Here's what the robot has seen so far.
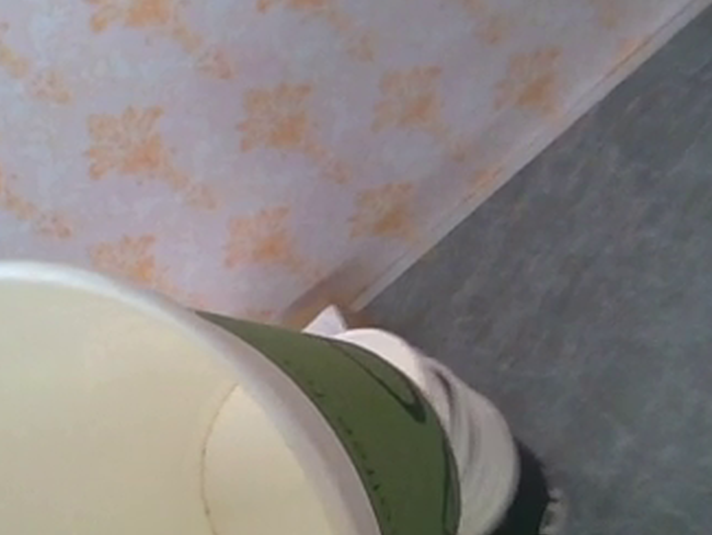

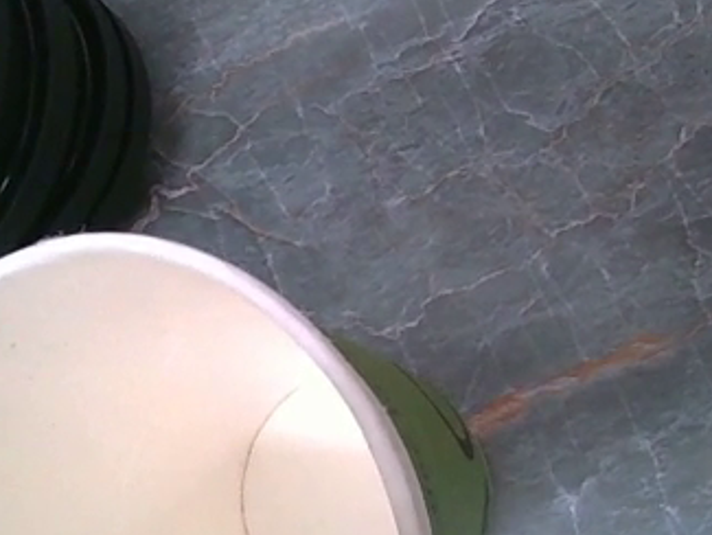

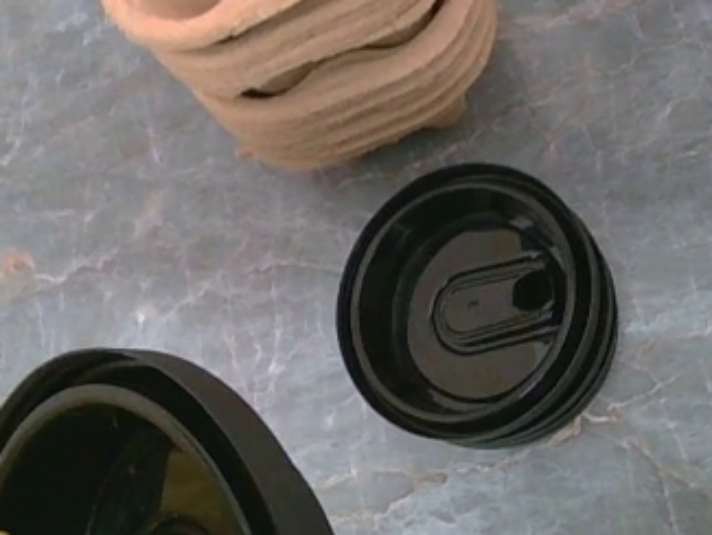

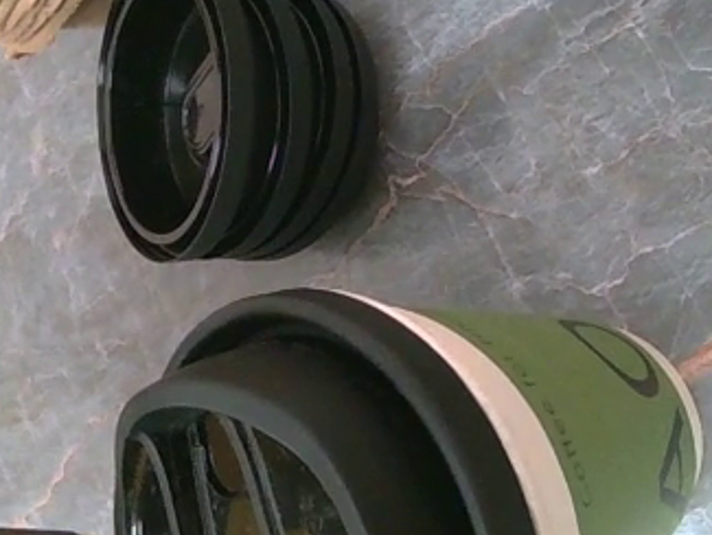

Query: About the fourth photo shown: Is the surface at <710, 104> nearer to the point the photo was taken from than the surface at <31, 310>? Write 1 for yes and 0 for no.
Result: 1
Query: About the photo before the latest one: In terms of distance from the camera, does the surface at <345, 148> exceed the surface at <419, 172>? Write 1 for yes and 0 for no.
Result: 0
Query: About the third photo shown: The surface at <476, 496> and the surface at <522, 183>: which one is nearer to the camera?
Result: The surface at <522, 183>
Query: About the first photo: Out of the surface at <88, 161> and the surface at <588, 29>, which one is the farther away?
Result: The surface at <588, 29>
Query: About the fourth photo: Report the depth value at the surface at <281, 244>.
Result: Approx. 26.2 cm
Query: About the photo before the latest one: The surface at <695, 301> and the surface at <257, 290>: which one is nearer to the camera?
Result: The surface at <695, 301>
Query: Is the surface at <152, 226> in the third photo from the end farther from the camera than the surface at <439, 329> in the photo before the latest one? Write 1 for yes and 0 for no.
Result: 0
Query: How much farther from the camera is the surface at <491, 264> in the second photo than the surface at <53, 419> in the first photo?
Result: 6.4 cm
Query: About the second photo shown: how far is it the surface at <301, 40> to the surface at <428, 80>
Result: Approx. 3.7 cm
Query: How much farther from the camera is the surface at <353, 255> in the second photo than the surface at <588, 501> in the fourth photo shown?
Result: 7.4 cm
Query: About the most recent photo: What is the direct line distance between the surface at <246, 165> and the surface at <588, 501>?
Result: Approx. 12.7 cm
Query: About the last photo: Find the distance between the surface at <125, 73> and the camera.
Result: Approx. 27.9 cm
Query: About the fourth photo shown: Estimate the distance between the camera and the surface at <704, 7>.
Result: Approx. 20.9 cm
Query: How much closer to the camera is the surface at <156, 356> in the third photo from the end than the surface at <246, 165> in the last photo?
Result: 8.4 cm
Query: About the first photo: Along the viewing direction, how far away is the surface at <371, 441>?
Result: Approx. 10.7 cm
